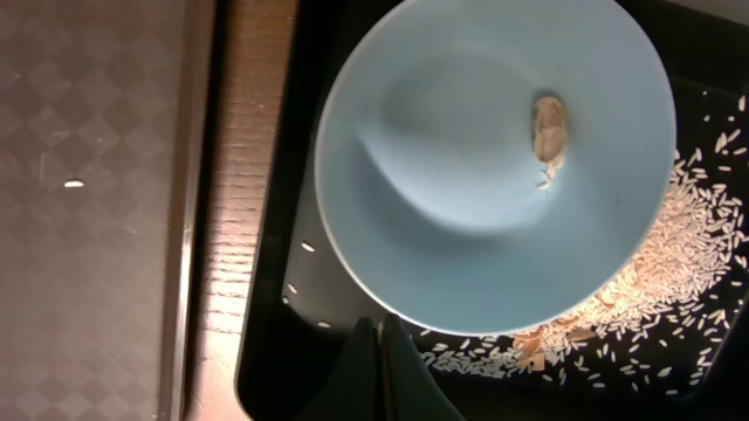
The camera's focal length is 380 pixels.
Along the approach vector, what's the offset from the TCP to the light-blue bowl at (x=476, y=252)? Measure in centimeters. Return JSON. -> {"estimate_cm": 8}
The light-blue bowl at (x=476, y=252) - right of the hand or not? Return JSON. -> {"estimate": true}
